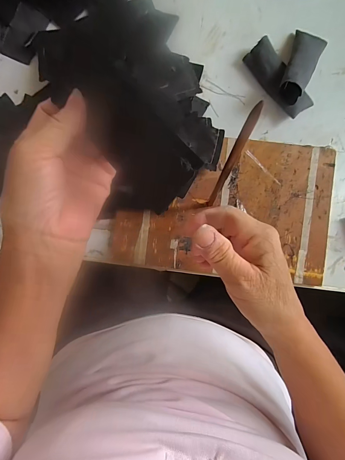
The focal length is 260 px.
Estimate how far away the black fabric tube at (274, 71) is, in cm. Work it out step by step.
Edge pixels: (253, 47), (300, 113)
Real size: about 10.5 cm
Size in pixels = sqrt((300 - 253)^2 + (113 - 47)^2) = 81 px
Distance from the camera = focal length * real size / size in pixels = 260 * 10.5 / 81 = 33.7 cm
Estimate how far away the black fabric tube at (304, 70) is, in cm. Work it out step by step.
Edge pixels: (312, 35), (286, 103)
Real size: about 9.3 cm
Size in pixels = sqrt((312 - 286)^2 + (103 - 35)^2) = 73 px
Distance from the camera = focal length * real size / size in pixels = 260 * 9.3 / 73 = 33.1 cm
